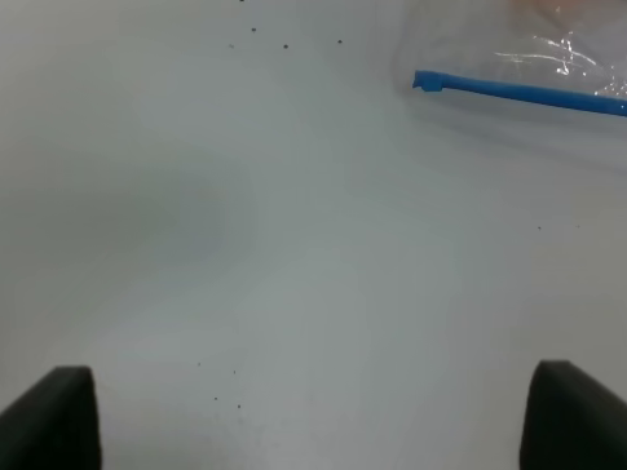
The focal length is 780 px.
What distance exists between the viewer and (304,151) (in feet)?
1.430

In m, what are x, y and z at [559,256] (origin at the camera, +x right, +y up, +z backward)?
(0.129, -0.011, -0.418)

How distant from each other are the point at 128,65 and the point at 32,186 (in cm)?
9.6

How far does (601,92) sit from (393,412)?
243mm

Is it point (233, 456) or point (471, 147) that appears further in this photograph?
point (471, 147)

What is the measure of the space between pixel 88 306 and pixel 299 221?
115 mm

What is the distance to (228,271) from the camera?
1.295ft

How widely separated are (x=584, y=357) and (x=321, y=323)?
130 millimetres

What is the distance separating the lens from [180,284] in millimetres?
388

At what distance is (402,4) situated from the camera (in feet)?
1.643

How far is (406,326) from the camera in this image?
0.390 meters

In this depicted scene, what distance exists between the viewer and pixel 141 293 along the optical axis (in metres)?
0.384

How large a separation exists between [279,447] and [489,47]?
11.03 inches

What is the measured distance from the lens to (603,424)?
10.0 centimetres

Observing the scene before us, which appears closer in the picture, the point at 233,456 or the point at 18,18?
the point at 233,456

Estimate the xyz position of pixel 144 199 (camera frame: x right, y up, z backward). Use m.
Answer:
(-0.089, 0.019, -0.411)

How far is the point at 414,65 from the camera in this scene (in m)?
0.476

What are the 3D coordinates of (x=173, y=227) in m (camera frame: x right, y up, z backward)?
(-0.072, 0.004, -0.404)

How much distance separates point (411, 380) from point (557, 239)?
11.7 cm

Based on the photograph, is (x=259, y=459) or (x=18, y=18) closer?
(x=259, y=459)

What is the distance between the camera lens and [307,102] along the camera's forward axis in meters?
0.453
